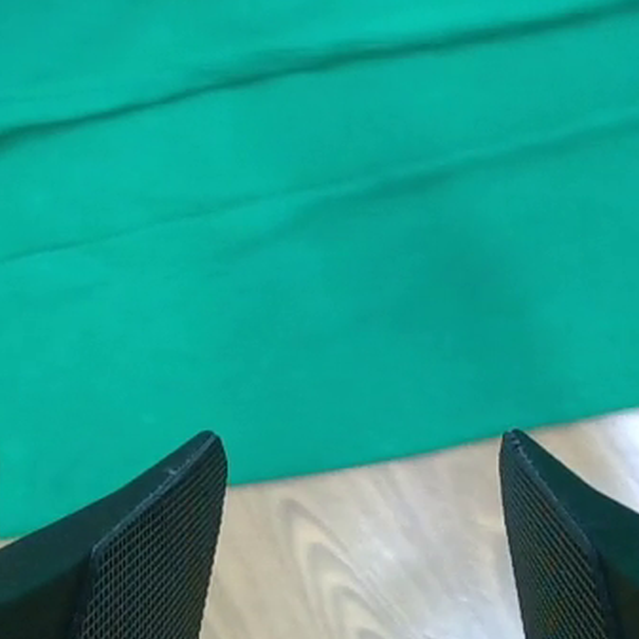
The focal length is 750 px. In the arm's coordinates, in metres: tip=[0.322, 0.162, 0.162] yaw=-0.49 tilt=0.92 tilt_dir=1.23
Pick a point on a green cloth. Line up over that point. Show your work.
Green cloth: pixel (292, 162)
Spot straight below the gripper: (445, 414)
Gap right in the picture ≈ -0.060 m
Gap up in the picture ≈ 0.104 m
Picture right, in the arm's axes = (cos(yaw), sin(yaw)) = (cos(-0.49), sin(-0.49)) = (0.882, -0.471)
Picture up, in the arm's axes = (-sin(yaw), cos(yaw)) = (0.471, 0.882)
Move = gap right * picture right + gap up * picture up = -0.060 * (0.882, -0.471) + 0.104 * (0.471, 0.882) = (-0.004, 0.120) m
New position = tip + move = (0.322, 0.162) + (-0.004, 0.120) = (0.318, 0.282) m
Length of the move = sqrt((-0.004)^2 + 0.120^2) = 0.120 m
Lined up already (within 0.02 m)? 0.120 >= 0.02, so no
